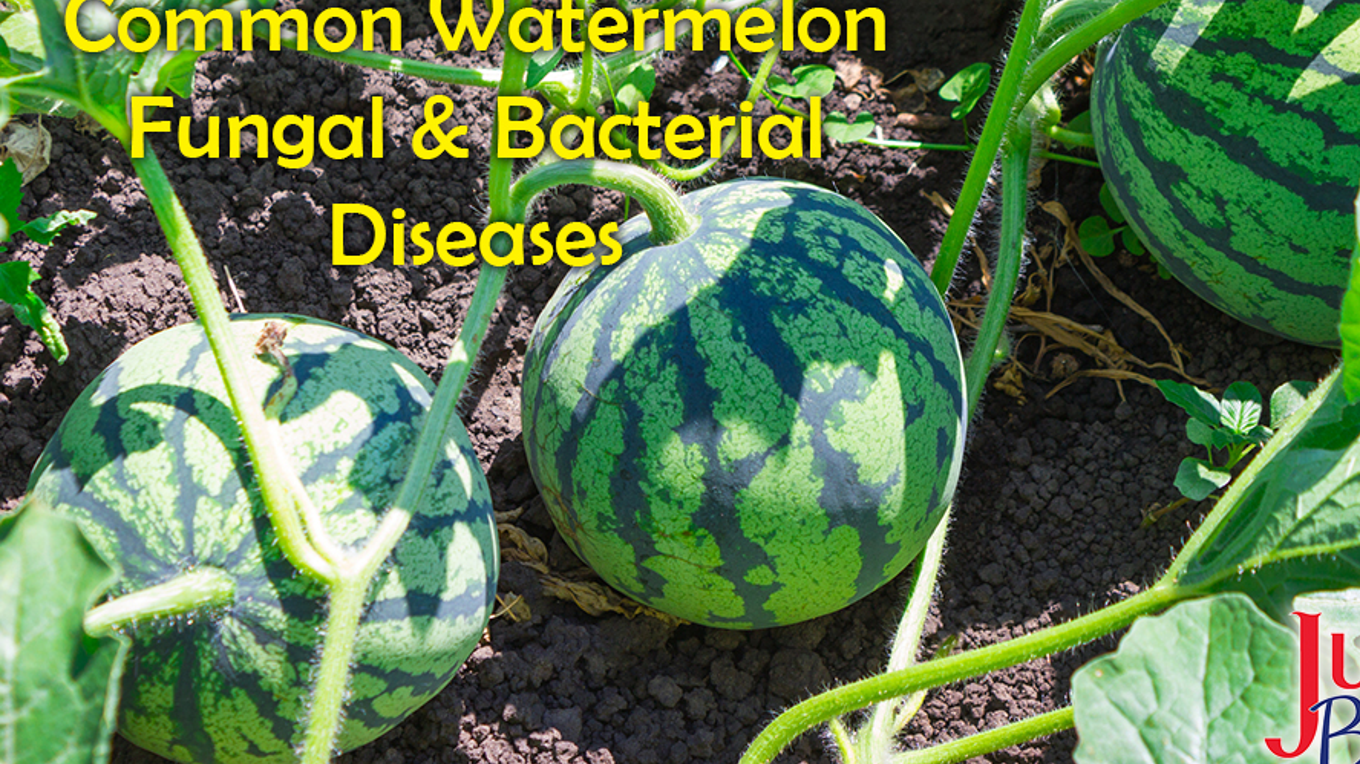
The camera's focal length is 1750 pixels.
From this vantage point, how far off is the green leaf near (x=1359, y=518)? Tell me briefly.
Answer:
I'd estimate 0.673 m.
How far into the scene is pixel (x=1357, y=29), counting from the camera? Tell me briefly.
Answer:
0.888 m from the camera.
how far between the green leaf near (x=1359, y=518) and the small watermelon near (x=218, y=519)
Tell me briefly.
Answer:
The distance is about 0.494 m.
What's the camera's distance to the small watermelon near (x=218, y=519)? Tell me briefly.
Answer:
About 0.795 m from the camera.
